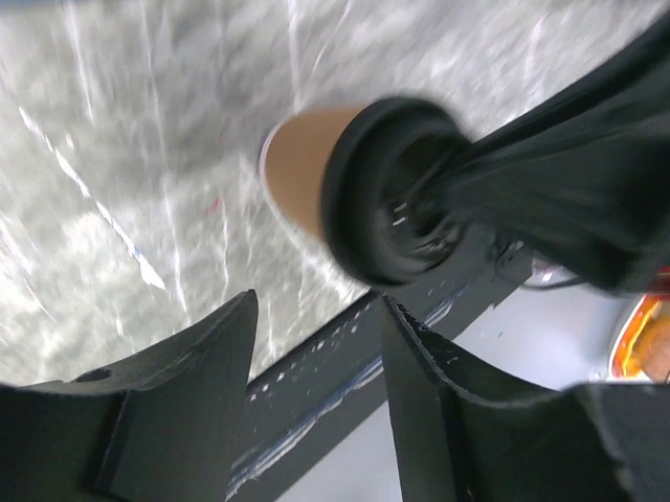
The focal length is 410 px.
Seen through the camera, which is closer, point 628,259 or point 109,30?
point 628,259

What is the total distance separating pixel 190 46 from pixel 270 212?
10.1cm

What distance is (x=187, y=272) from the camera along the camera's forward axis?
9.53 inches

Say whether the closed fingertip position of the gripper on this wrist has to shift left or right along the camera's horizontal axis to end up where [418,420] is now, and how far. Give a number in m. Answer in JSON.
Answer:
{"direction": "right", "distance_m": 0.023}

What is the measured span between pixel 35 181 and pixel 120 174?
36mm

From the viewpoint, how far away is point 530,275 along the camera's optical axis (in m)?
0.458

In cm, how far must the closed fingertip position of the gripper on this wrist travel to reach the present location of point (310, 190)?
5.5

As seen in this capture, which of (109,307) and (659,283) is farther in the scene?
(109,307)

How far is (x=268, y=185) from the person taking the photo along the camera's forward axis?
240mm

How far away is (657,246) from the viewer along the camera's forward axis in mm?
125

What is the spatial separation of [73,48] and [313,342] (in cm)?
23.5

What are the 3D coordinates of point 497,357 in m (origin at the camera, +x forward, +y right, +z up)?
(0.488, 0.196, -0.124)

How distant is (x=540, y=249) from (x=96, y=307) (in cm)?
22.0

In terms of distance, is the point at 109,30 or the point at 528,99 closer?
the point at 109,30

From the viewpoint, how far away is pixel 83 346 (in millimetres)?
225

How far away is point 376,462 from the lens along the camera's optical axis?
430 millimetres

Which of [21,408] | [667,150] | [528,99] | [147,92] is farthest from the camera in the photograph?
[528,99]

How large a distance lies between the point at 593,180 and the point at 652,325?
707mm

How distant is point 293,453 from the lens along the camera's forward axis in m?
0.346

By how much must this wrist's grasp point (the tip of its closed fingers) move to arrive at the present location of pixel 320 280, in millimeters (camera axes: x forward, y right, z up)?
(151, -3, -2)

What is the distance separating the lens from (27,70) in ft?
0.558

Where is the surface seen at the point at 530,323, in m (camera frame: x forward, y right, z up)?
(0.503, 0.243, -0.087)

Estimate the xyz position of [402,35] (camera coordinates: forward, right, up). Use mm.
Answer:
(261, 44, 140)

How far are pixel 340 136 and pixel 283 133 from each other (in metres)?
0.071

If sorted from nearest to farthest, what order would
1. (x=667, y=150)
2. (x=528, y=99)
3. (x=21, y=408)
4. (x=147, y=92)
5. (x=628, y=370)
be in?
(x=21, y=408)
(x=667, y=150)
(x=147, y=92)
(x=528, y=99)
(x=628, y=370)

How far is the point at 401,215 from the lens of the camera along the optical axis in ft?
0.567

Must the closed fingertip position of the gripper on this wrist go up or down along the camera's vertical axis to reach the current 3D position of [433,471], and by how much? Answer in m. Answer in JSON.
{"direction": "down", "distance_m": 0.020}
